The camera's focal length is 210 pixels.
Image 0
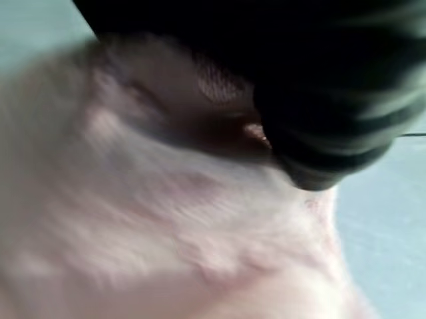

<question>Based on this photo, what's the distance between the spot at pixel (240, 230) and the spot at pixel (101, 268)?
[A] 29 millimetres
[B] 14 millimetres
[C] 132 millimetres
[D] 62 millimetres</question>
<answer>[D] 62 millimetres</answer>
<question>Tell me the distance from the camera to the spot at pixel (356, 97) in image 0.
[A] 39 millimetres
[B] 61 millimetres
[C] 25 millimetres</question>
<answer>[B] 61 millimetres</answer>
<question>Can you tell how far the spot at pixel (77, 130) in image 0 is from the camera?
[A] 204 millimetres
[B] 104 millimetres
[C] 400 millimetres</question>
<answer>[B] 104 millimetres</answer>
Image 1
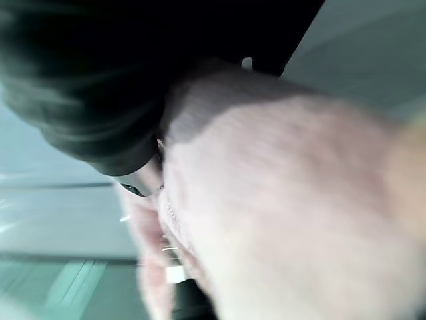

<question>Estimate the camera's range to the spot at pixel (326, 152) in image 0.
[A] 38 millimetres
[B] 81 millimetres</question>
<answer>[B] 81 millimetres</answer>
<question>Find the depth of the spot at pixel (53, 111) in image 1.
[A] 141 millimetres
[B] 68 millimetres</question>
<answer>[B] 68 millimetres</answer>
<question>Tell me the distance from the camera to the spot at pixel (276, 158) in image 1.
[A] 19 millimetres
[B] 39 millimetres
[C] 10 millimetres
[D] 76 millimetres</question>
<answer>[D] 76 millimetres</answer>
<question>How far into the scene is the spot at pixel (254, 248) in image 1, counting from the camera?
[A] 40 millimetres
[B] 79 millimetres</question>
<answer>[B] 79 millimetres</answer>
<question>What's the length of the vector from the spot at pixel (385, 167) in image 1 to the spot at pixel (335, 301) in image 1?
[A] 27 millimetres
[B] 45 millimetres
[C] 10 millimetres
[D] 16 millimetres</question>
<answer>[B] 45 millimetres</answer>
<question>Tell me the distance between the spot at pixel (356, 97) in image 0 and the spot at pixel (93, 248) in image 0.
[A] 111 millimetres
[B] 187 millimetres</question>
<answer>[A] 111 millimetres</answer>
